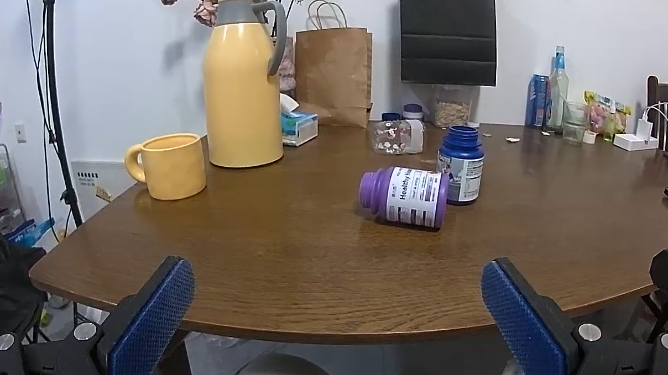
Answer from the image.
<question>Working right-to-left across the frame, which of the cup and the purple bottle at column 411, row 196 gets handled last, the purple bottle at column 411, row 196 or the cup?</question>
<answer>The cup.</answer>
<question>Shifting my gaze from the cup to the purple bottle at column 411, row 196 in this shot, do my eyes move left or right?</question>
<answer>Right.</answer>
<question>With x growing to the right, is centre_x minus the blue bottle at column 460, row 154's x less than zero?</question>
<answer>Yes.</answer>
